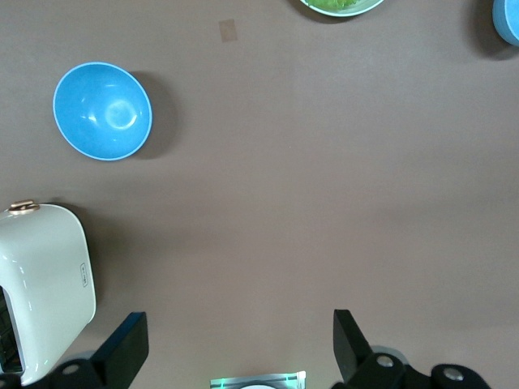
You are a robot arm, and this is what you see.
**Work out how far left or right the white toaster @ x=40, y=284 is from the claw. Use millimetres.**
291 millimetres to the left.

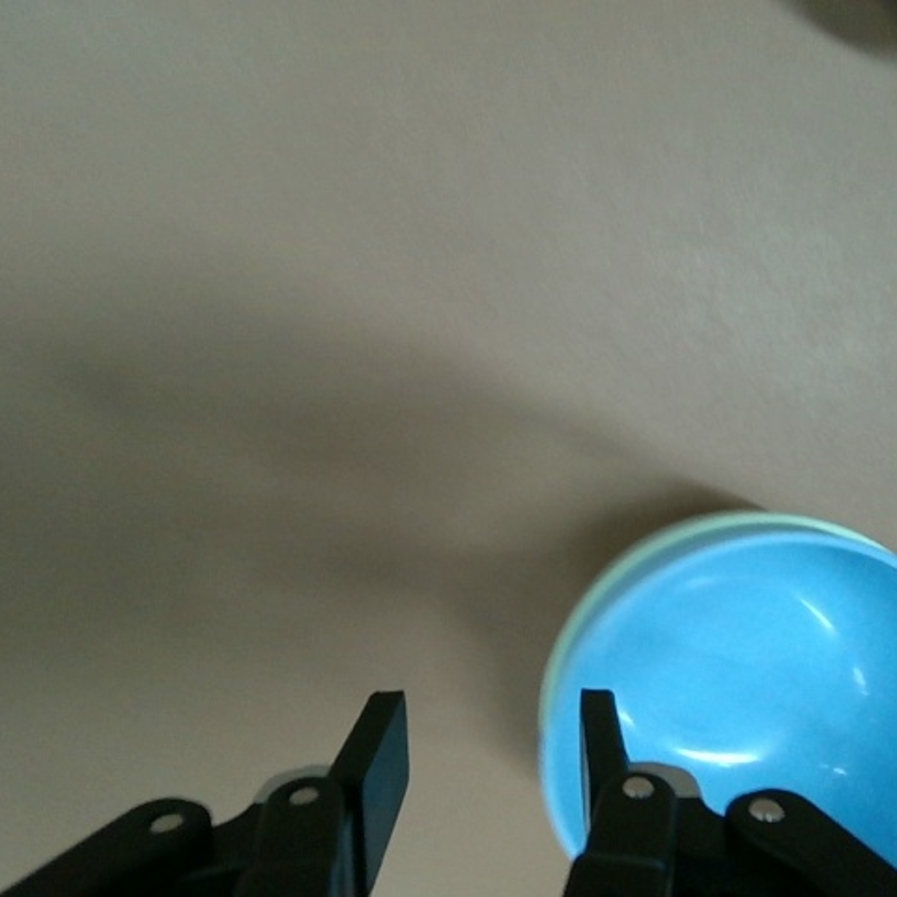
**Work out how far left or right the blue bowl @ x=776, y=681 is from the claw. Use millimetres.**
96 millimetres to the right.

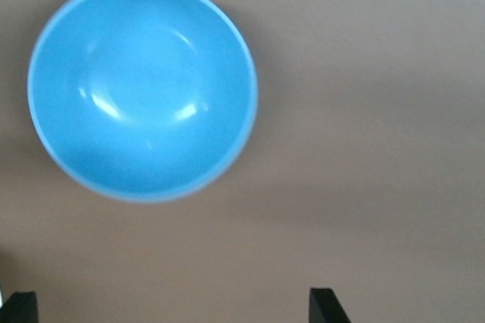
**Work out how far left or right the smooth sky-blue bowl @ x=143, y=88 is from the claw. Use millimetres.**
32 millimetres to the left.

